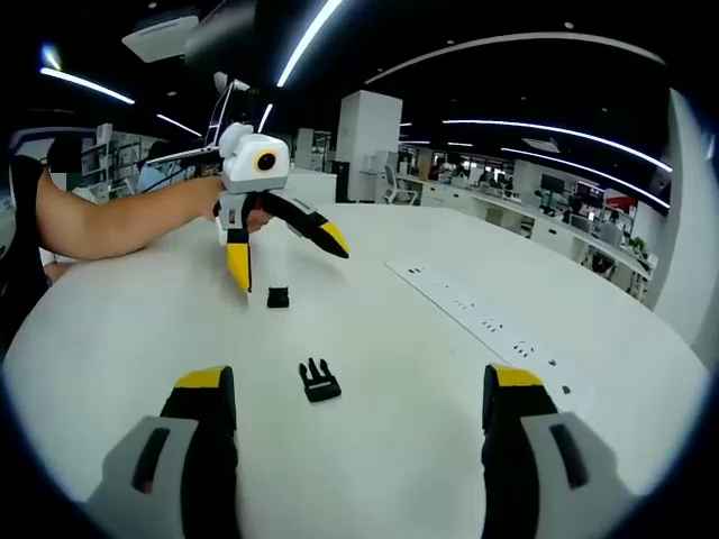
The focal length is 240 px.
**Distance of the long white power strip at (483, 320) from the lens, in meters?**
0.214 meters.

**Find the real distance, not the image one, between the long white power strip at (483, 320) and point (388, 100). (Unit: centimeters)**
525.5 centimeters.

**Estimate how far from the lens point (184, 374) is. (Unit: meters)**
0.119 meters.

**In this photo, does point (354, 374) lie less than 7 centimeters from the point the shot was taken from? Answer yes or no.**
No.

